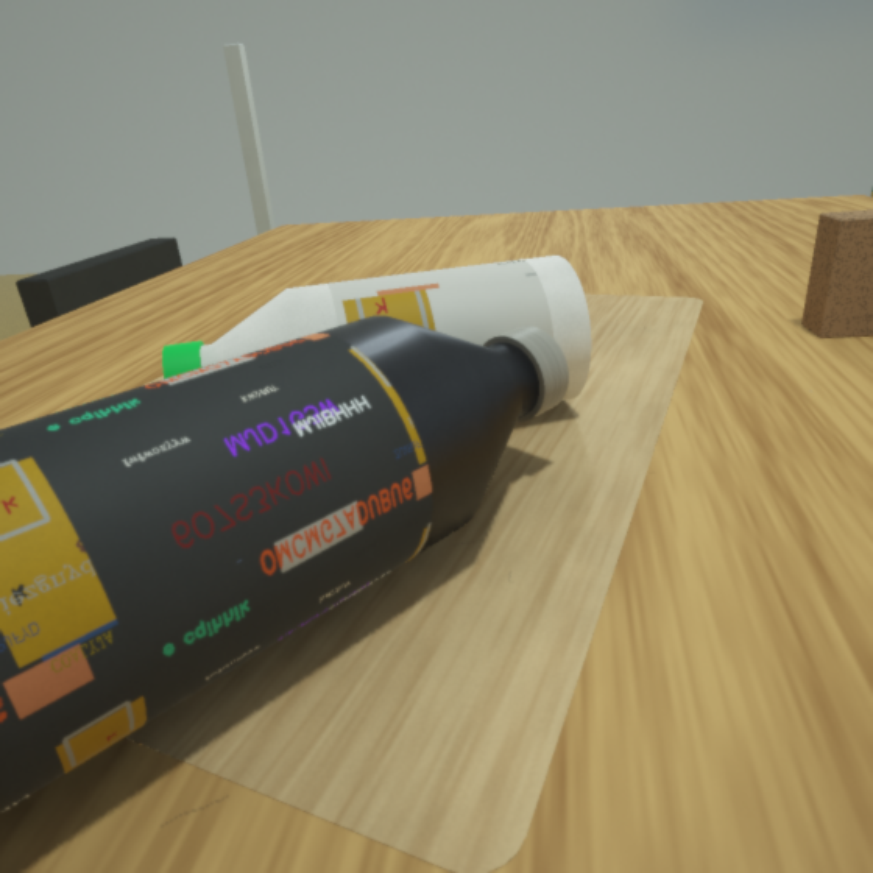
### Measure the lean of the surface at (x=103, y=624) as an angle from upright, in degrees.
16

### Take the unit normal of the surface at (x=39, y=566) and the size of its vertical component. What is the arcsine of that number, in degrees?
38

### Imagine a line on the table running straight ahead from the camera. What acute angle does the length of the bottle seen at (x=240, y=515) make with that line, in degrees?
48

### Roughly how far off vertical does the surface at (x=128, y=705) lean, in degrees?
19

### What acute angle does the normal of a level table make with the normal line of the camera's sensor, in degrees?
65

